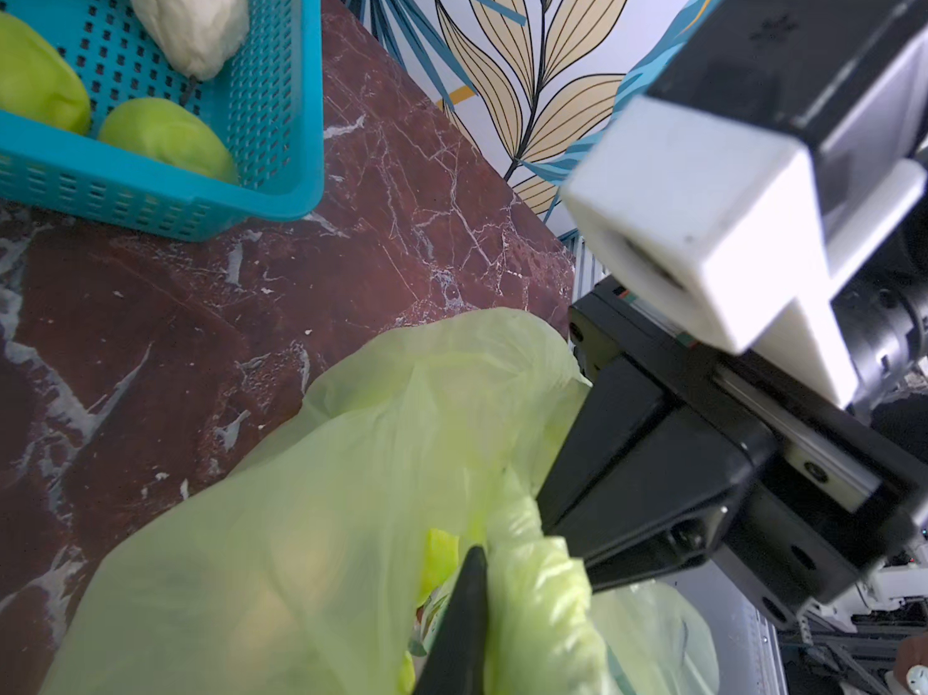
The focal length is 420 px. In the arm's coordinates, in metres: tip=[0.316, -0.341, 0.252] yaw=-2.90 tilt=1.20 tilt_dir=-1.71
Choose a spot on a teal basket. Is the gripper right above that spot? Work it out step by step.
Teal basket: pixel (279, 114)
Going straight down, the gripper lands at: (215, 592)
Gap right in the picture ≈ -0.069 m (as if seen from straight overhead; perspective puts the point's pixel right of the landing spot)
Gap up in the picture ≈ 0.255 m
Picture right, in the arm's axes = (cos(yaw), sin(yaw)) = (cos(-2.90), sin(-2.90)) = (-0.971, -0.239)
Picture up, in the arm's axes = (-sin(yaw), cos(yaw)) = (0.239, -0.971)
Move = gap right × picture right + gap up × picture up = -0.069 × (-0.971, -0.239) + 0.255 × (0.239, -0.971) = (0.128, -0.231) m
Target = tip + move = (0.316, -0.341) + (0.128, -0.231) = (0.444, -0.572) m
Distance to move = √(0.128² + (-0.231)²) = 0.264 m
Lined up (within 0.02 m)? 0.264 ≥ 0.02, so no
